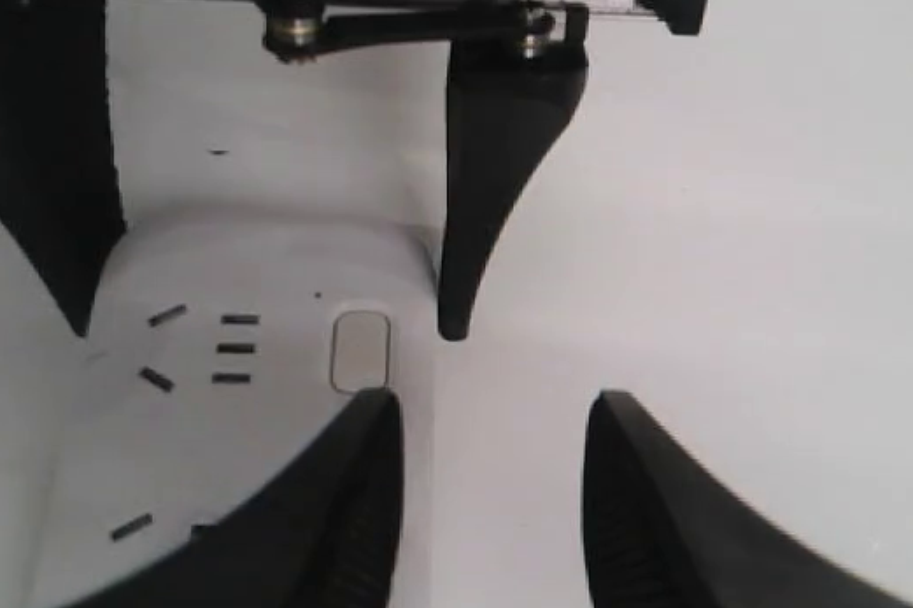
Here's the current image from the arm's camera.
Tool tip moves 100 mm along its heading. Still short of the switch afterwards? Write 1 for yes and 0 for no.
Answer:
0
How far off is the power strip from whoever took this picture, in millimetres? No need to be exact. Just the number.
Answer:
171
